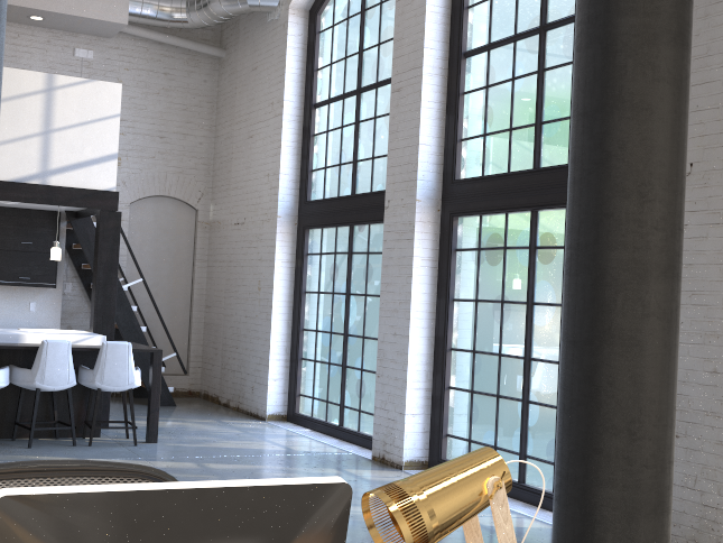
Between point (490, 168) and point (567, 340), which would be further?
point (490, 168)

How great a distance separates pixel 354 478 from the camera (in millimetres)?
8040

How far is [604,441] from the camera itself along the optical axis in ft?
14.6

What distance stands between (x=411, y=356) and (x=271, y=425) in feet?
9.36

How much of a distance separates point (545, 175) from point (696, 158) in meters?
1.73

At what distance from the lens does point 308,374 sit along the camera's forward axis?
36.3ft

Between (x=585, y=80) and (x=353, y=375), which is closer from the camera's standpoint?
(x=585, y=80)

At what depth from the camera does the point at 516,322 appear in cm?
782

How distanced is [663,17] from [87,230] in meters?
8.48

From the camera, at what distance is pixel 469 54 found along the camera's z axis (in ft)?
28.1

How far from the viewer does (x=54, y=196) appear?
9675 millimetres

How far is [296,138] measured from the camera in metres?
11.4

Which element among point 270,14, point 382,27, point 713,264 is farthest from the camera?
point 270,14

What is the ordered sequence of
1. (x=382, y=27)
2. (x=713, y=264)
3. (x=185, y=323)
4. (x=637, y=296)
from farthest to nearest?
(x=185, y=323)
(x=382, y=27)
(x=713, y=264)
(x=637, y=296)

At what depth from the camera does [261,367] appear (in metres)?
11.4

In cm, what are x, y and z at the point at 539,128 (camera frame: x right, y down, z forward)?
(136, -110, 767)

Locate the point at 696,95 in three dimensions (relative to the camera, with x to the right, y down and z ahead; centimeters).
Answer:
(196, -103, 590)

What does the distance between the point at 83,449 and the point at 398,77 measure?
4333 mm

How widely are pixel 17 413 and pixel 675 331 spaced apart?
249 inches

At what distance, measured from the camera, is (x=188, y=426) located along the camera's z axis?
1041 centimetres

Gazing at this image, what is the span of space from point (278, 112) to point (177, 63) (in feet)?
7.92

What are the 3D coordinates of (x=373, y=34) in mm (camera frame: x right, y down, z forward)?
(125, -2429, 10174)

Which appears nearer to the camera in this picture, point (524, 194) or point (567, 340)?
point (567, 340)
